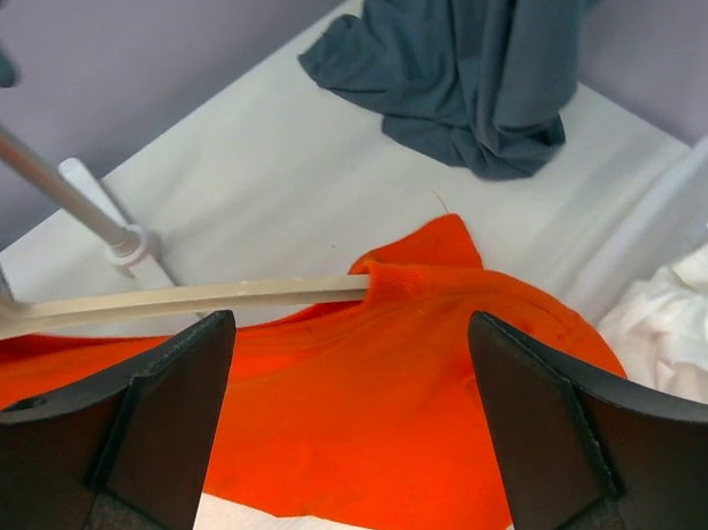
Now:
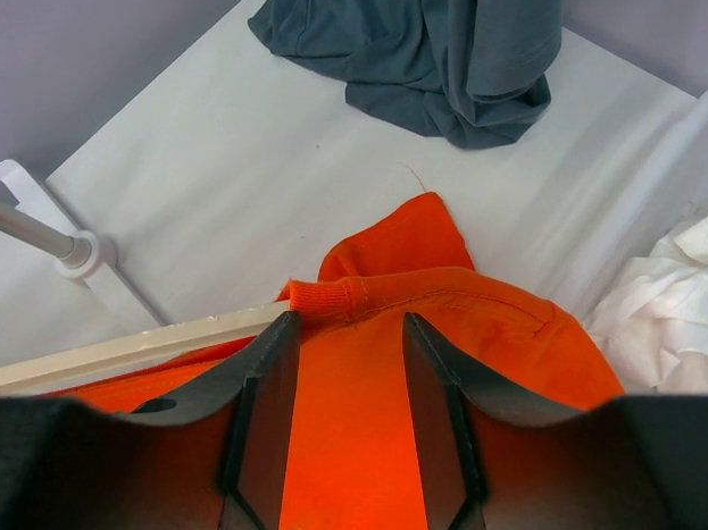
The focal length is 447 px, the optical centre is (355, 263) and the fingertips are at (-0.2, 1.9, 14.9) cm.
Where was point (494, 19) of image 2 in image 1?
[521, 63]
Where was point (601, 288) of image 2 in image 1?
[604, 306]
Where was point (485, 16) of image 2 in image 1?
[514, 60]
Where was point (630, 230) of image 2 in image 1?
[629, 257]
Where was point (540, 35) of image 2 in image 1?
[560, 78]
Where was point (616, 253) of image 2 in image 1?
[616, 276]
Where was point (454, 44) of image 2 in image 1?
[485, 83]
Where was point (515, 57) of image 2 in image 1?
[538, 94]
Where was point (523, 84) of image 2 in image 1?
[543, 118]
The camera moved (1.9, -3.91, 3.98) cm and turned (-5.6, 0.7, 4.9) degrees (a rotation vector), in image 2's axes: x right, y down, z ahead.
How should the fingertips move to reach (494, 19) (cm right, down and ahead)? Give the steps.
Match in image 1: (521, 63)
Lens distortion: small
Corrected for the turn = (521, 63) rotated by (5.6, -0.7, -4.9) degrees = (503, -5)
Shift in y = -5 - 19 = -24 px
Pixels from centre = -5 - 263 = -268 px
Depth = (focal length · move down - pixels from centre · move ahead) / shift = (447 · (-3.91) - (-268) · 3.98) / (-24) = (-1747.77 - (-1066.64)) / (-24) = -681.13 / (-24) = 28.4 cm
Right of the camera ≈ 8.9 cm
Down from the camera ≈ -15.8 cm
From the fingertips = (right, down, depth) - fingertips = (8.9, -15.8, 28.4) - (-0.2, 1.9, 14.9) = (9.1, -17.7, 13.5) cm
Would closing now pinch that exact spot? no
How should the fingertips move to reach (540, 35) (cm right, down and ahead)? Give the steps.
Match in image 1: (560, 78)
Lens distortion: small
Corrected for the turn = (560, 78) rotated by (5.6, -0.7, -4.9) degrees = (544, 8)
Shift in y = 8 - 35 = -27 px
Pixels from centre = 8 - 263 = -255 px
Depth = (focal length · move down - pixels from centre · move ahead) / shift = (447 · (-3.91) - (-255) · 3.98) / (-27) = (-1747.77 - (-1014.9)) / (-27) = -732.87 / (-27) = 27.1 cm
Right of the camera ≈ 11.4 cm
Down from the camera ≈ -14.0 cm
From the fingertips = (right, down, depth) - fingertips = (11.4, -14.0, 27.1) - (-0.2, 1.9, 14.9) = (11.6, -15.9, 12.2) cm
Would closing now pinch that exact spot? no
